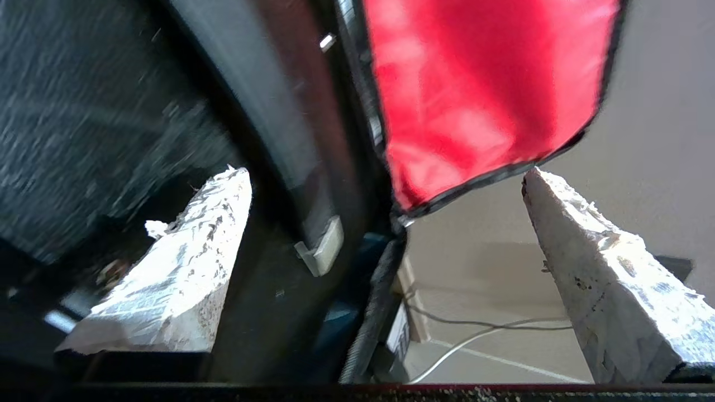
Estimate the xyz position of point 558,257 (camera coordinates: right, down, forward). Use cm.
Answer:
(5.4, 1.5, 9.7)

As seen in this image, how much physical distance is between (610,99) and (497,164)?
0.338 feet

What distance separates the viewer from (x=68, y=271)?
10.6cm

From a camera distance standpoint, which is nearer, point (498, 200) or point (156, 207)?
point (156, 207)

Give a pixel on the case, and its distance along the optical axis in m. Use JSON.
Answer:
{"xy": [263, 312], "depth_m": 0.181}

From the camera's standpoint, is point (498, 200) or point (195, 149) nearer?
point (195, 149)

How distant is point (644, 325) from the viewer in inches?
2.67

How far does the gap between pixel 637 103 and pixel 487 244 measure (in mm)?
247

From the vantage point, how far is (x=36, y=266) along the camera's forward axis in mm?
99

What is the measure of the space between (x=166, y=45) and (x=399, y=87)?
15.5 centimetres

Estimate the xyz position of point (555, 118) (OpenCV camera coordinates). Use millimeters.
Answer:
(155, -65, 282)

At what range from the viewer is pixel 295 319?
205 millimetres

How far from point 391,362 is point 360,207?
0.435m

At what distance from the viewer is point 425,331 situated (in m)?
0.779

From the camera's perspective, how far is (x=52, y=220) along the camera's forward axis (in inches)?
3.99

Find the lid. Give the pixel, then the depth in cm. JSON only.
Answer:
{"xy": [480, 84], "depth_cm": 26.2}

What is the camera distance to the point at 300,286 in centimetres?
20.4

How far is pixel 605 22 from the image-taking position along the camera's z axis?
0.793ft

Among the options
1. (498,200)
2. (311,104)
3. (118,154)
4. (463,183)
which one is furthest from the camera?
(498,200)
